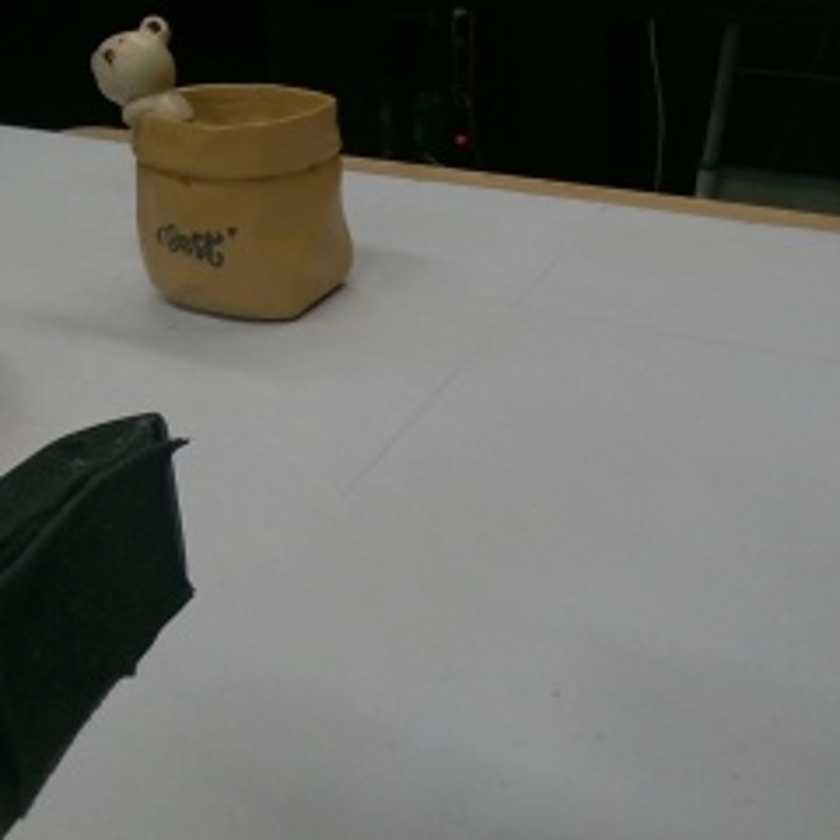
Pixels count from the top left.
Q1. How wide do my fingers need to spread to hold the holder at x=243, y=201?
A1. 0.077 metres

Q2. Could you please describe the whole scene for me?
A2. A tan container shaped like a folded sack, with dark lettering on its front and a cream-coloured bear figure at its rim, stands near the far edge of a white-covered table. A dark green, fabric-like gripper finger enters from the left side. The background beyond the table is very dark, with a small red light visible.

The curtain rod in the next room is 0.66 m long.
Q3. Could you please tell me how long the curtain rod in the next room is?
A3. 0.66 m

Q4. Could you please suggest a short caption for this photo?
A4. Bear-decorated pot on a white table

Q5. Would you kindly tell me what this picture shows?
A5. A tan, sack-shaped pot with a small pale bear on its rim stands on a white surface, with a dark green gripper finger reaching in from the left.

